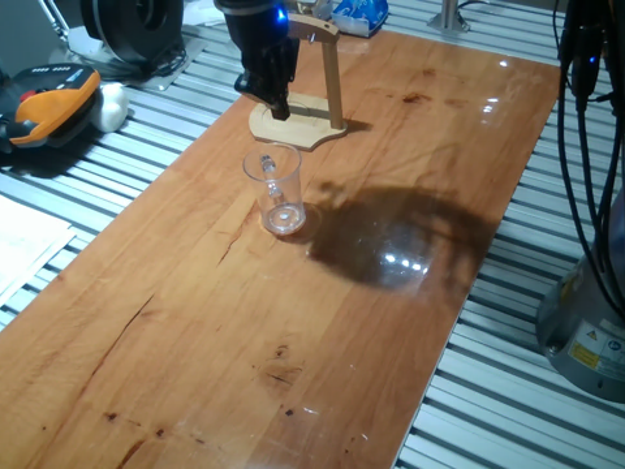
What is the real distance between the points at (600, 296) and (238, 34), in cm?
52.5
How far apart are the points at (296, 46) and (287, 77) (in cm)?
4.4
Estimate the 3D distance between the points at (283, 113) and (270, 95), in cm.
4.7
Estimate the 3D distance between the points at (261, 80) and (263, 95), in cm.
3.1
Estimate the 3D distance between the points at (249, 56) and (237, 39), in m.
0.02
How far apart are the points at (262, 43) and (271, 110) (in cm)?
11.5
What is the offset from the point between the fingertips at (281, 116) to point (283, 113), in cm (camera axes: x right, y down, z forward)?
0.4, 0.0, -1.7
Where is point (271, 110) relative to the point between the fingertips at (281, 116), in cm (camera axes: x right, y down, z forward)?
-1.1, -0.4, -2.5
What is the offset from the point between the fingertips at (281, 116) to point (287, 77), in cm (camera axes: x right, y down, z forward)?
1.2, -4.6, -3.6
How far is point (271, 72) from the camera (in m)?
0.76
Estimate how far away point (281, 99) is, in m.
0.81
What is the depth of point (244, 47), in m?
0.73
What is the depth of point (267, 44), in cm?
72.3
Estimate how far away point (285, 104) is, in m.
0.83
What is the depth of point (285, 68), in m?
0.79
